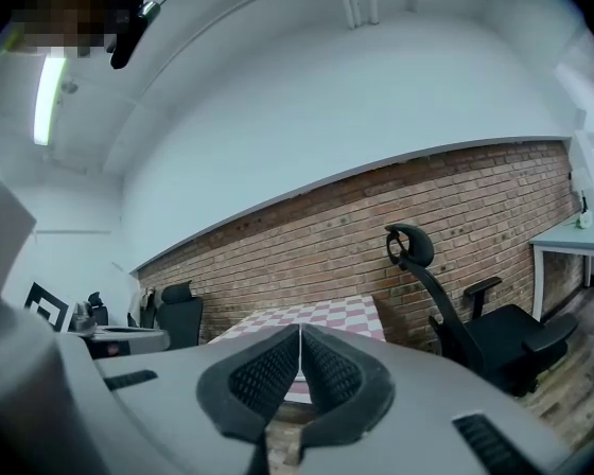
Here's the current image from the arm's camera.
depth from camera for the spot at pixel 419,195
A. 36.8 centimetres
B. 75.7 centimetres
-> B.
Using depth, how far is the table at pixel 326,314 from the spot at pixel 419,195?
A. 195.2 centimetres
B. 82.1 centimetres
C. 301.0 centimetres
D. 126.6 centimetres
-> B.
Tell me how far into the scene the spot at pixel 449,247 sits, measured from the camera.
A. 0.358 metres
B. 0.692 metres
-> B.
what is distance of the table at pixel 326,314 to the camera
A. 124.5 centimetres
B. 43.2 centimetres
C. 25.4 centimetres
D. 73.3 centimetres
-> D.
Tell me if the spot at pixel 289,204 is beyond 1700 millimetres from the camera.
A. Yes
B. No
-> B.
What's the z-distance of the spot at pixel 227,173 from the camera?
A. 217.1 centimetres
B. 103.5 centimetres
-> B.
